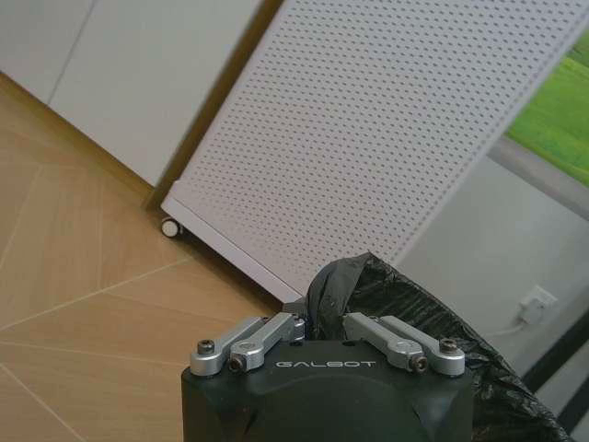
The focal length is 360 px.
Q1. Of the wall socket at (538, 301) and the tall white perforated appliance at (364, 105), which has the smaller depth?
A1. The tall white perforated appliance.

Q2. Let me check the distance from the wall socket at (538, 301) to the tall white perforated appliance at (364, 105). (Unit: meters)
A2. Approx. 0.948 meters.

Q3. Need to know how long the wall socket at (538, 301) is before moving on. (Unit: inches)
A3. Approx. 4.9 inches.

